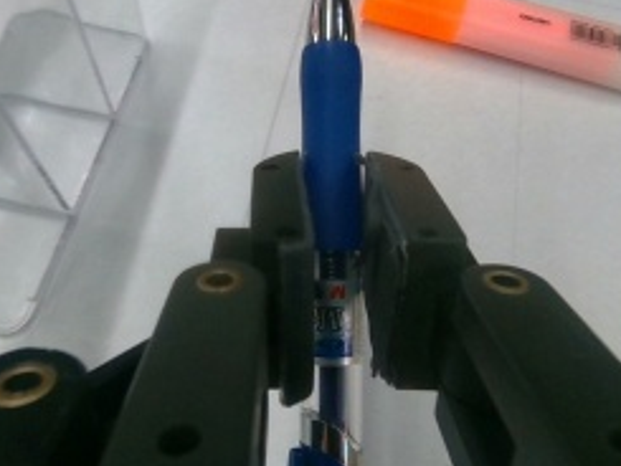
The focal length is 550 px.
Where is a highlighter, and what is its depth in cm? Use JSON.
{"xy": [591, 49], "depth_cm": 20.8}
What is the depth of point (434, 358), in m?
0.085
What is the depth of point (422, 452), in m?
0.159
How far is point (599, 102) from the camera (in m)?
0.216
